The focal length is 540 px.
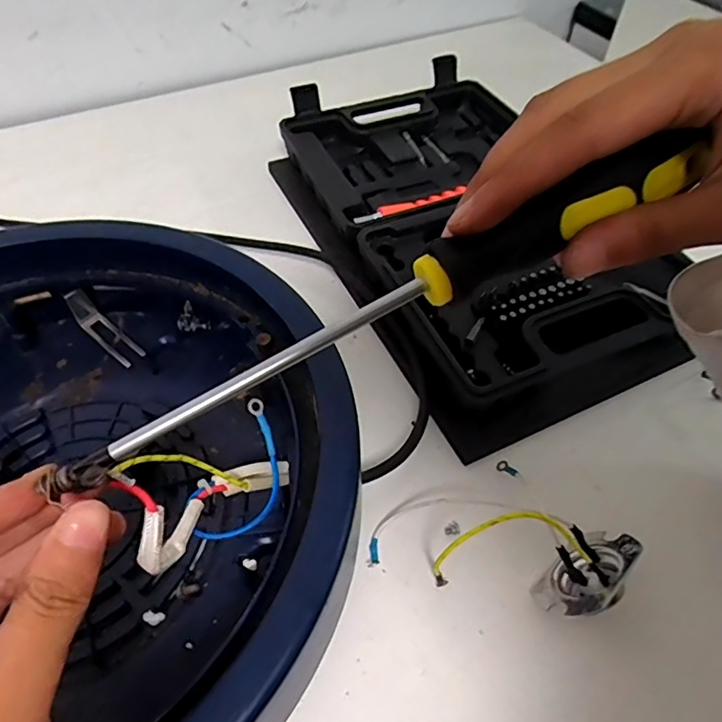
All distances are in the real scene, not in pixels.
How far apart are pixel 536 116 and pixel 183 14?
53.7 centimetres

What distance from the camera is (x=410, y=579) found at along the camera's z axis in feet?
0.935

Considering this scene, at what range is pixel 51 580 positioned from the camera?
0.142 metres

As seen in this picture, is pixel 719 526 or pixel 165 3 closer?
pixel 719 526

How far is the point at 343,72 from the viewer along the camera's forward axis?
628 mm

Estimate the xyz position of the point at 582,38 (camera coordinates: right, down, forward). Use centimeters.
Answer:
(32.3, -47.0, 78.5)

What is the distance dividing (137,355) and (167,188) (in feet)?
0.711

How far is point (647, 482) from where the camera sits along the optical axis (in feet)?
1.086

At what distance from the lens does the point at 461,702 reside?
9.93 inches

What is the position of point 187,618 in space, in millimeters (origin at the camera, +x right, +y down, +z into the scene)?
(-84, 125, 261)

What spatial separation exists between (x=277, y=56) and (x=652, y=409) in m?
0.564

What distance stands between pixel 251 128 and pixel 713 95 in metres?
0.495

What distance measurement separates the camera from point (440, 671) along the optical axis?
10.23 inches

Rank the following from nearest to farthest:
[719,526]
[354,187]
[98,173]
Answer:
[719,526]
[354,187]
[98,173]

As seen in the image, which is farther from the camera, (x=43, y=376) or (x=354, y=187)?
(x=354, y=187)

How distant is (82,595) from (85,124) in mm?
565

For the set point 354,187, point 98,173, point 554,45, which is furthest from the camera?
point 554,45

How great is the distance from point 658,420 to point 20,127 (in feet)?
2.100

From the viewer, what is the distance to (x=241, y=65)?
622mm

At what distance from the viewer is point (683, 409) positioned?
1.160 ft

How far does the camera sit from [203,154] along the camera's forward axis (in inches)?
20.97

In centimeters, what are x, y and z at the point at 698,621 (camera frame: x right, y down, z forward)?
(18.7, 14.4, 29.9)

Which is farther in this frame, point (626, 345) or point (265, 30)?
point (265, 30)
